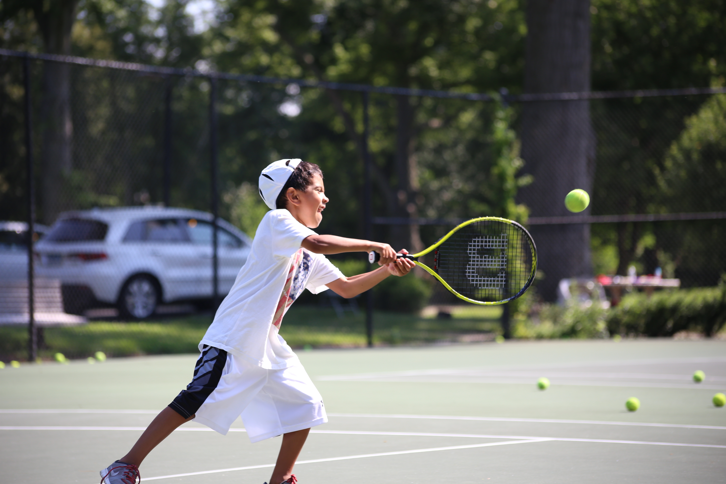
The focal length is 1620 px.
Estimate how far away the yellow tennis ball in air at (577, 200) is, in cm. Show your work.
Endpoints: (564, 200), (589, 200)
Real size ~ 14.8 cm
Size in the image = 589 - 564 = 25 px
Depth = focal length * real size / size in the image = 1620 * 14.8 / 25 = 959.0 cm
